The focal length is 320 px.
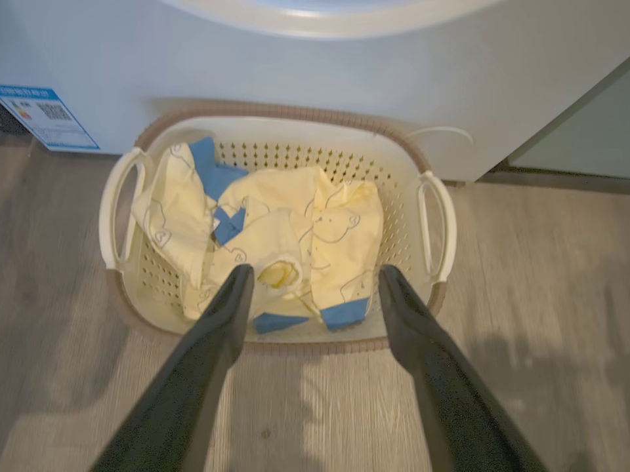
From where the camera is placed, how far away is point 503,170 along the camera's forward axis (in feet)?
1.640

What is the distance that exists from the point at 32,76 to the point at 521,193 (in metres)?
0.656

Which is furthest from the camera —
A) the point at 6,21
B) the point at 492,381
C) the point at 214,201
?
the point at 492,381

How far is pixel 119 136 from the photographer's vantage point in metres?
0.386

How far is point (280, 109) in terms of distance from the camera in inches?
12.93

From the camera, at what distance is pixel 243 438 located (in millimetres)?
364

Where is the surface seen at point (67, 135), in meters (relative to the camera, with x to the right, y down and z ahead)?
(-0.303, -0.123, 0.386)

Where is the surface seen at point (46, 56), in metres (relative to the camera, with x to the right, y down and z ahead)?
(-0.234, -0.157, 0.269)

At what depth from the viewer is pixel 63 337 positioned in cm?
37.9

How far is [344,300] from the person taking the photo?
0.384 metres

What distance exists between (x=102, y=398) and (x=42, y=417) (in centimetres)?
6.5

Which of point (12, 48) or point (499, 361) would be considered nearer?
point (12, 48)

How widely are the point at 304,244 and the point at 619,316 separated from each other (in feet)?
1.703

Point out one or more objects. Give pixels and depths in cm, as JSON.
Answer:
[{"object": "clothes", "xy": [283, 217], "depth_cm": 31.9}, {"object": "blue energy sticker", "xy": [43, 116], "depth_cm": 34.9}]

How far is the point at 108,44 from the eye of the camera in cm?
25.8

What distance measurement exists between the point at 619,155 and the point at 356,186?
34.5 centimetres

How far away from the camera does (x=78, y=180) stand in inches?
17.30

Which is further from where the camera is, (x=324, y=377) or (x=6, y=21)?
(x=324, y=377)
